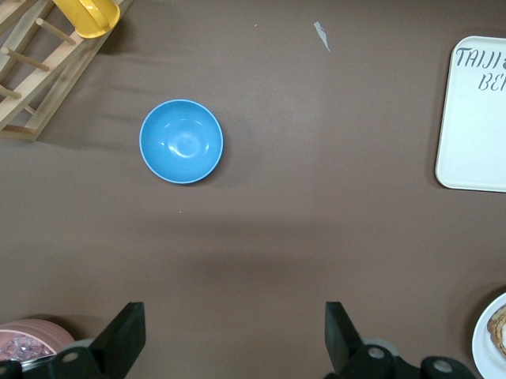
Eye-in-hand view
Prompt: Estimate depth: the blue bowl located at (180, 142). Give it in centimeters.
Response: 53.0

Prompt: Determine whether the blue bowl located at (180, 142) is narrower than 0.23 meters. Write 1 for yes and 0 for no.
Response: 1

